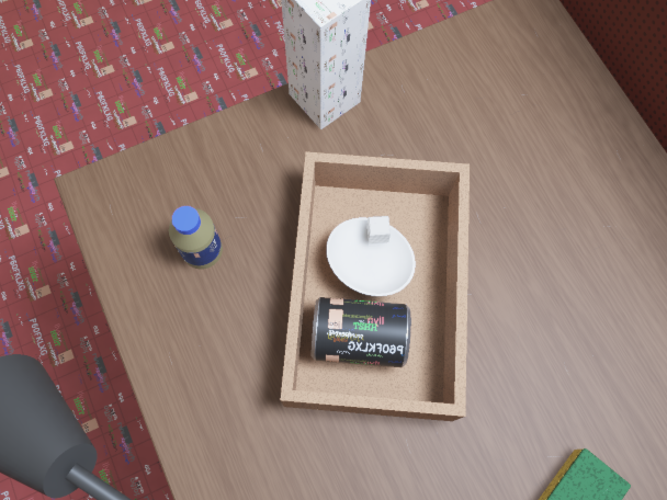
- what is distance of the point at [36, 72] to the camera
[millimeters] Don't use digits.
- One thousand eight hundred ninety-two millimetres
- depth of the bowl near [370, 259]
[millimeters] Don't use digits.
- Eight hundred thirty millimetres
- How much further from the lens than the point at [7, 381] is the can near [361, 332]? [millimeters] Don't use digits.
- Two hundred ninety-one millimetres
